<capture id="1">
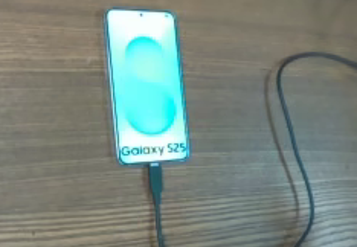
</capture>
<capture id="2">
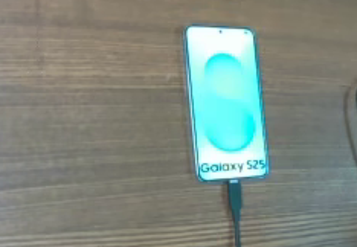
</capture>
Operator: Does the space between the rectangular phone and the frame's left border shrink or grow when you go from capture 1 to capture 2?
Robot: Grow
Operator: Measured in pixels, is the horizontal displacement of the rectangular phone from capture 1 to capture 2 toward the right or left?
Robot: Right
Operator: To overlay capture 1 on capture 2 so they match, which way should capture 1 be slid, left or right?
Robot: Right
